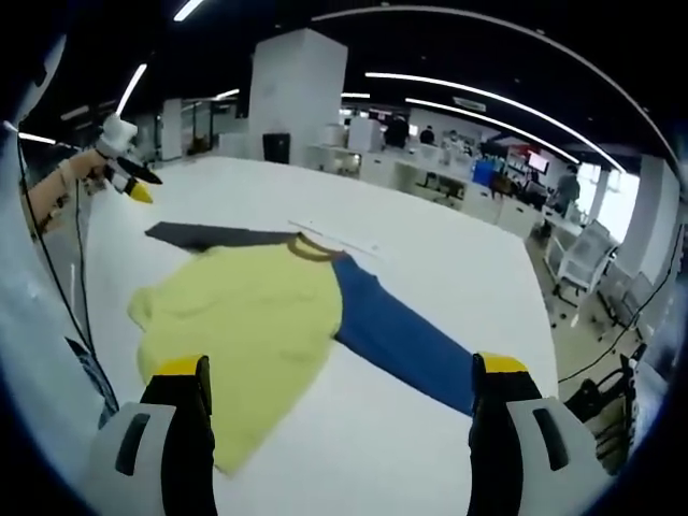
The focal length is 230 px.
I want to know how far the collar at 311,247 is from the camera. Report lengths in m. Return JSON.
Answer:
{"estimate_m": 0.51}
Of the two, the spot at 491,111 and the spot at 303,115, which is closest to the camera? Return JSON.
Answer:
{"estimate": "spot at 303,115"}
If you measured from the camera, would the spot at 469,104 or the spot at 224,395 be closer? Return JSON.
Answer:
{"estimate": "spot at 224,395"}
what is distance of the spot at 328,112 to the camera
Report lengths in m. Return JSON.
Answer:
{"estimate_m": 2.94}
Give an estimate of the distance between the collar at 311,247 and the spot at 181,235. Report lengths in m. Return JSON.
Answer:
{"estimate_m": 0.36}
